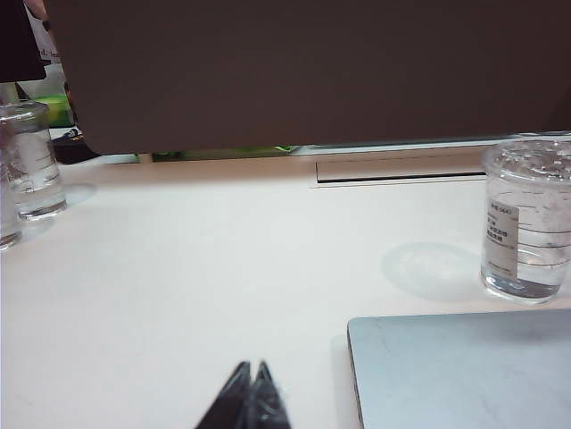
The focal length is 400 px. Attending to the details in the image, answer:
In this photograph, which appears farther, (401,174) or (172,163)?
(172,163)

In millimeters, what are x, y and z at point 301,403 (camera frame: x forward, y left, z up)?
(276, -5, -127)

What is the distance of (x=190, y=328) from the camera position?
1.139ft

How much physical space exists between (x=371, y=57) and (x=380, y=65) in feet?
0.064

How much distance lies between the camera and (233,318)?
0.356m

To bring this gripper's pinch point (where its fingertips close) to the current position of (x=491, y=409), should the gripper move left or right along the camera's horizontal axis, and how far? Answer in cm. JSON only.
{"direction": "right", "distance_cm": 12.6}

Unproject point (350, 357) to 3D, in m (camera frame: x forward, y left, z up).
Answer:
(0.295, -0.041, -0.103)

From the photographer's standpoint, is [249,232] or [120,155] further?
[120,155]

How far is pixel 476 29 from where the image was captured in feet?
2.056

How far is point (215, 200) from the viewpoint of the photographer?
0.580m

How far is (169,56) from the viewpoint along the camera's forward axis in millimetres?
655

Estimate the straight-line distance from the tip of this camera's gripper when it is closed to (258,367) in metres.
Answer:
0.224

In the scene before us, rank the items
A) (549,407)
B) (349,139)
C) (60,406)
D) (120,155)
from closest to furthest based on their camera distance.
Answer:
(549,407) → (60,406) → (349,139) → (120,155)

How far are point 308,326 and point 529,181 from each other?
0.667ft

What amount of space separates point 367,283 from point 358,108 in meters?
0.393

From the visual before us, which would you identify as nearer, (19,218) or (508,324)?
(508,324)

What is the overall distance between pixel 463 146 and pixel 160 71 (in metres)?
0.537

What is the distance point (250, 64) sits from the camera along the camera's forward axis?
65.8 cm

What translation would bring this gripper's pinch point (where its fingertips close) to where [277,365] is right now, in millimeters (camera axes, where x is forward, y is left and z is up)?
(211, 3, -75)

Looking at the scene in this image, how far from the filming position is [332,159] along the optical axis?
27.68 inches

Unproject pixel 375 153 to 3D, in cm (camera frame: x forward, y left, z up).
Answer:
(71.9, -14.6, 11.0)

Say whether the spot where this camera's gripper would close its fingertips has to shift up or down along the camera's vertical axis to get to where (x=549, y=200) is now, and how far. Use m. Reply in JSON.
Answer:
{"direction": "up", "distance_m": 0.049}

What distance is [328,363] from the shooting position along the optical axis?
30.5 cm

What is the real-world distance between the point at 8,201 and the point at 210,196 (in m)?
0.244

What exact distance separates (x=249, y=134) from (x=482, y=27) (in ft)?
1.334

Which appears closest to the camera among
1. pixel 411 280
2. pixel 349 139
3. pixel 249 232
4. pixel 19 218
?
pixel 411 280

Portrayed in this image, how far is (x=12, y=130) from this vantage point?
0.509 metres
